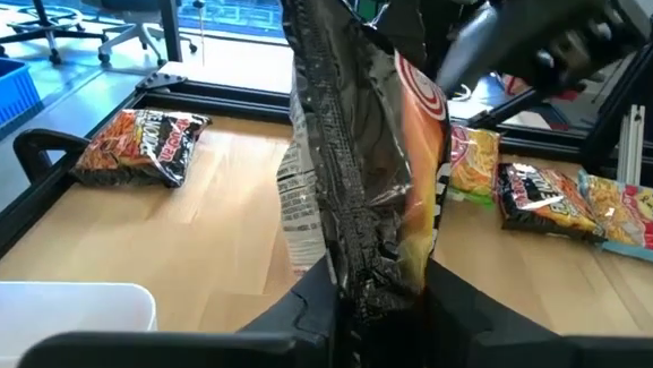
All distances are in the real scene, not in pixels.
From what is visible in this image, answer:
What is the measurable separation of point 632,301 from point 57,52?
3420 millimetres

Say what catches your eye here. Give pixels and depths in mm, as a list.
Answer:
- packet (355,156): 82 mm

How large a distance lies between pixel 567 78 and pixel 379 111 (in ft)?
0.549

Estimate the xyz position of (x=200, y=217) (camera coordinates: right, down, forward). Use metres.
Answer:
(-0.139, 0.038, 0.408)

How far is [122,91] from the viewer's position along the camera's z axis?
8.025ft

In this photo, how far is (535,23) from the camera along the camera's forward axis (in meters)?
0.168

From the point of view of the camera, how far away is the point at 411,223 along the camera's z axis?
0.081 m

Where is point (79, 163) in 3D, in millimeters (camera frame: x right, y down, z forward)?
(-277, -23, 417)

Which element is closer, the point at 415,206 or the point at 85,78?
the point at 415,206

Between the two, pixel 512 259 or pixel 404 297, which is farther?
pixel 512 259

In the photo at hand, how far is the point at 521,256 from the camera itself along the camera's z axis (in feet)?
1.364

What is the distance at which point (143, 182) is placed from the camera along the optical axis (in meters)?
0.432

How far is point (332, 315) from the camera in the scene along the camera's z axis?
0.210 feet

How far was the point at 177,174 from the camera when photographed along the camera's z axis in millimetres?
430

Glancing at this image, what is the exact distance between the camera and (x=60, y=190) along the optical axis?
40.8 centimetres

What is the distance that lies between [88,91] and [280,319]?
2841 mm

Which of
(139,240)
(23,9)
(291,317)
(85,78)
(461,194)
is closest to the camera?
(291,317)

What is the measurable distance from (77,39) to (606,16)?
3.637 m
